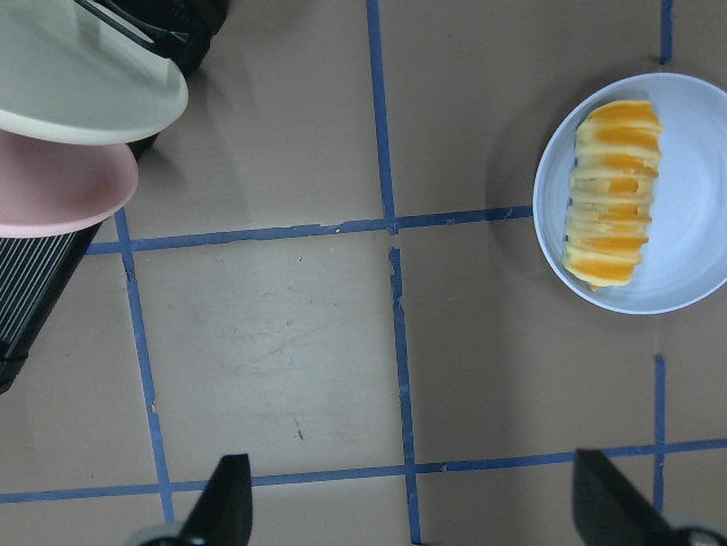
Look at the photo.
Move the end effector until it points at the bread — how far in each direction, sideways and vertical in mm? Roughly is fine. Reply in plain English.
Shift 183 millimeters to the right and 108 millimeters up.
Tool tip moves 100 millimeters along its heading. Still short of the bread afterwards? True or false?
true
